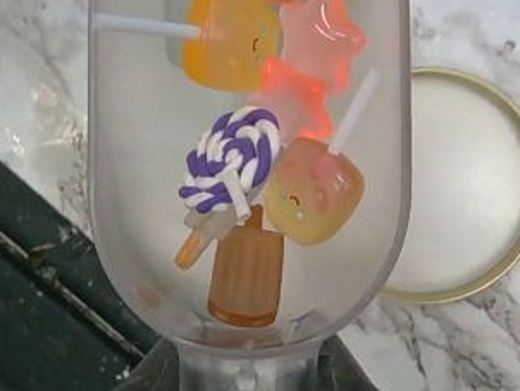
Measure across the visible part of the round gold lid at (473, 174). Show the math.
True size ≈ 8.1 cm
Edge pixels: (456, 302), (487, 82)
Apparent size = √((487 − 456)² + (302 − 82)²) = 222 px
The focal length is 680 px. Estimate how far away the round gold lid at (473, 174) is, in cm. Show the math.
Distance from the camera = focal length × true size / apparent size = 680 × 8.1 / 222 = 24.8 cm
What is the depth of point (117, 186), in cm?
12.4
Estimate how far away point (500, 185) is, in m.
0.250
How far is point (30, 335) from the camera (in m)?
0.284
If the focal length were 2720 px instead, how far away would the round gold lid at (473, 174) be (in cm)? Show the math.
Distance from the camera = focal length × true size / apparent size = 2720 × 8.1 / 222 = 99.2 cm
